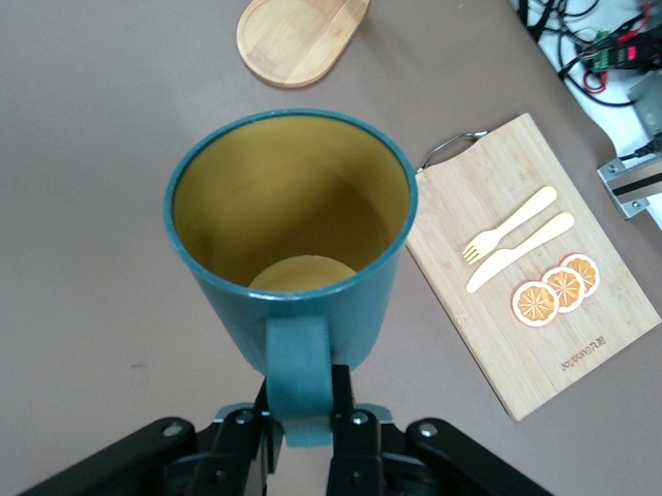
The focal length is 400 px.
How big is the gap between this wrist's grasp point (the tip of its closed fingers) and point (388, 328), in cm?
35.3

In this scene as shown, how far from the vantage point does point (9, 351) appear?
466 millimetres

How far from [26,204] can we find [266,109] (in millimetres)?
320

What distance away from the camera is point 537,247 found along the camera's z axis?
0.517 metres

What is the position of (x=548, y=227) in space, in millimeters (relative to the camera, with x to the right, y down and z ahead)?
(279, -32, 519)

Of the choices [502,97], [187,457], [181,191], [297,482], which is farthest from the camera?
[502,97]

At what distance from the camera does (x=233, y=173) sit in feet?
0.512

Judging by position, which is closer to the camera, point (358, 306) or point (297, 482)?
point (358, 306)

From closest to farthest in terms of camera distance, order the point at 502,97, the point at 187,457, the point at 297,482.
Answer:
the point at 187,457, the point at 297,482, the point at 502,97

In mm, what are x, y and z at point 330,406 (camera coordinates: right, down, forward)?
(-1, 42, 110)

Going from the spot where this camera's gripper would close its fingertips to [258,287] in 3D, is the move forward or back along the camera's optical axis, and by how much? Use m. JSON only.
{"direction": "forward", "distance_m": 0.046}

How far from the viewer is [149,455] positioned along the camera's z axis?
9.9cm

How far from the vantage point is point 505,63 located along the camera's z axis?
56.8 centimetres

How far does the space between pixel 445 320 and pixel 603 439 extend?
9.91 inches

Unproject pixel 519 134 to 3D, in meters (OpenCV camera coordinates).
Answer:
(0.250, -0.159, 0.537)

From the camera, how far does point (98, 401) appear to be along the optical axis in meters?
0.467

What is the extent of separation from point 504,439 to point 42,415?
1.819 ft

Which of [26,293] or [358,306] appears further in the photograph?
[26,293]

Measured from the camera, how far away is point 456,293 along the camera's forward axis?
0.503 meters

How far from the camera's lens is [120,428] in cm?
46.6

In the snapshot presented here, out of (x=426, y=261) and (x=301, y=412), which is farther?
(x=426, y=261)

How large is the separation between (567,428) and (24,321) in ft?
2.233

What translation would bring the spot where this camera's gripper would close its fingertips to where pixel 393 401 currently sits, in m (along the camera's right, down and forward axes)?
(0.084, 0.123, 0.332)

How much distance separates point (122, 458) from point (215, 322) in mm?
405

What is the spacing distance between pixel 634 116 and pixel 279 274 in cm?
63.2

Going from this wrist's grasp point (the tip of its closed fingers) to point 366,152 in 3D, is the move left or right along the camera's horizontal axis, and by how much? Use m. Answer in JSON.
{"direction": "right", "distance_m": 0.022}

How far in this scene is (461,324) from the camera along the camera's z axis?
1.640 ft
